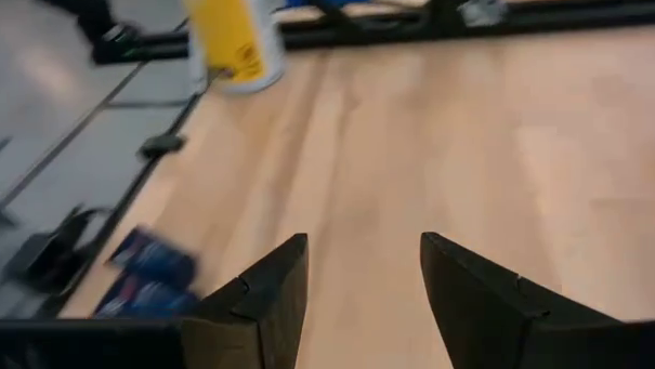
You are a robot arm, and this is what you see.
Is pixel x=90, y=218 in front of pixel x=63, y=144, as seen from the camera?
yes
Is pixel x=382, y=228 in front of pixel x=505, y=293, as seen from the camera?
no
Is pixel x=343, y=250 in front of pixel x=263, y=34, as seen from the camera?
yes
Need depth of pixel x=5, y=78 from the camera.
around 276 cm
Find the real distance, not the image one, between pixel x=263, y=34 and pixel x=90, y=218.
around 31 cm
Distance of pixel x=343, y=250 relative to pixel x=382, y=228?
around 4 cm
